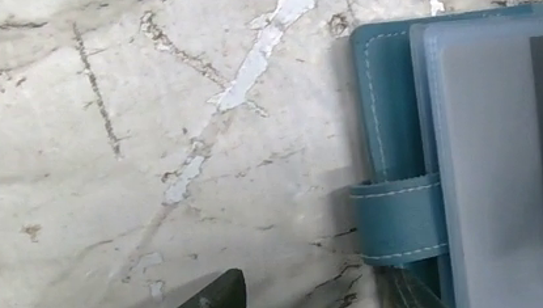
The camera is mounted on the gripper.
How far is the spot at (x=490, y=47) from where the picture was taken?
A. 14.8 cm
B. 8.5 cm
A.
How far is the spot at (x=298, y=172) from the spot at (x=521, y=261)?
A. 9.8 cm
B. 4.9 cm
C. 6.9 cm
C.
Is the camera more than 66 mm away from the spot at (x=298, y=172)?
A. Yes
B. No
A.
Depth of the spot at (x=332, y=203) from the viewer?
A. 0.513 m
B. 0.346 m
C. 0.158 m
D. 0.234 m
C.
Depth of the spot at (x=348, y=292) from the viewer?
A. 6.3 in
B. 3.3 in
A.
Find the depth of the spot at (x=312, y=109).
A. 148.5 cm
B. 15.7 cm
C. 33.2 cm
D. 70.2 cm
B.
